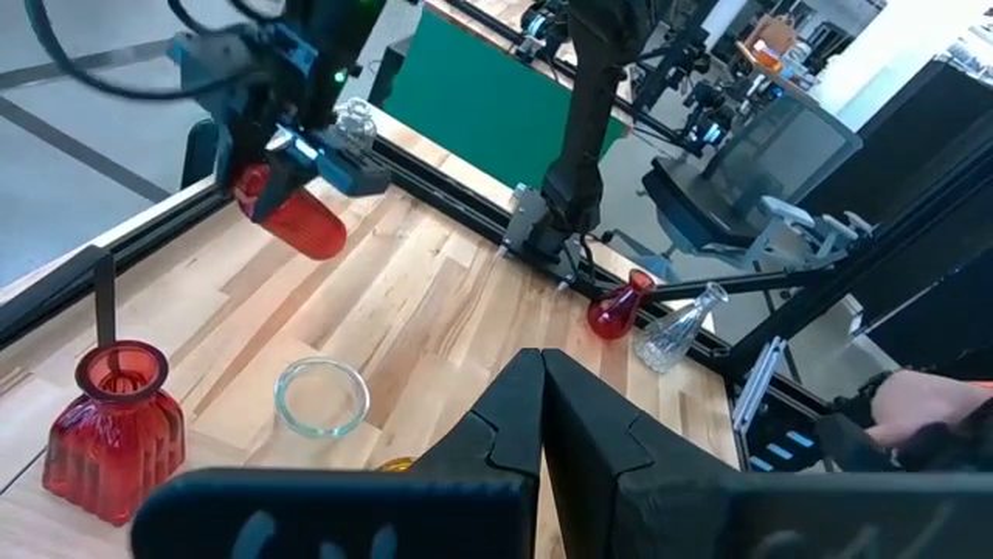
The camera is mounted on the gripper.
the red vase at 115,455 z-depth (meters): 0.265
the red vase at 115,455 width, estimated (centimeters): 7.6
